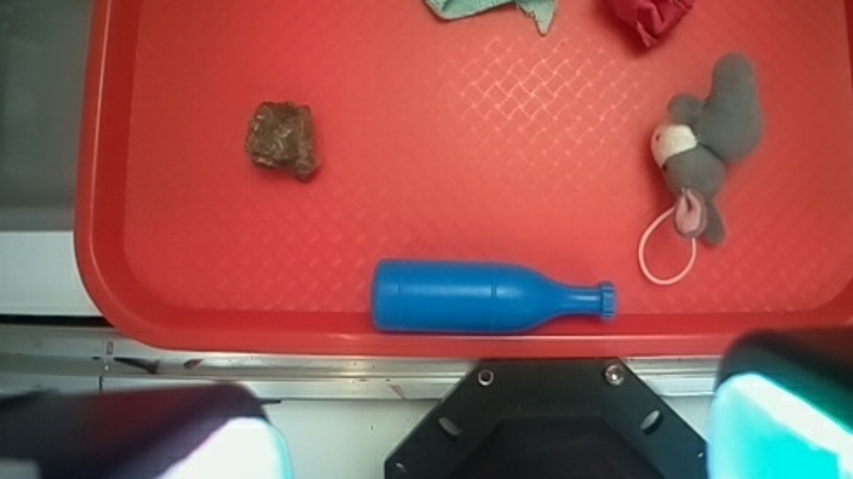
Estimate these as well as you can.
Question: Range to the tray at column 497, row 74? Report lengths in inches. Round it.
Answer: approx. 12 inches

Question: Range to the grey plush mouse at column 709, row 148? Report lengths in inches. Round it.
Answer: approx. 10 inches

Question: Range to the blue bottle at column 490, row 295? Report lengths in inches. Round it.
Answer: approx. 10 inches

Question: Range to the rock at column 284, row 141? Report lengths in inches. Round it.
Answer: approx. 10 inches

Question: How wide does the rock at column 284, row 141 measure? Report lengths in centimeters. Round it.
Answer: approx. 3 centimeters

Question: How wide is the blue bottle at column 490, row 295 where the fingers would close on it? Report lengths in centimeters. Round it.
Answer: approx. 3 centimeters

